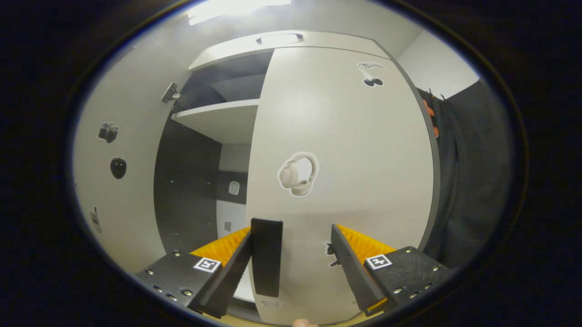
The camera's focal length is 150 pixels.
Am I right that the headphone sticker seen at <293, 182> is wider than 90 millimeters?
Nope

